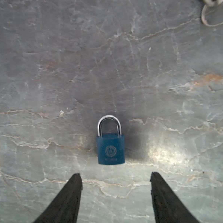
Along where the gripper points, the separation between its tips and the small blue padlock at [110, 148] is 0.022 metres.
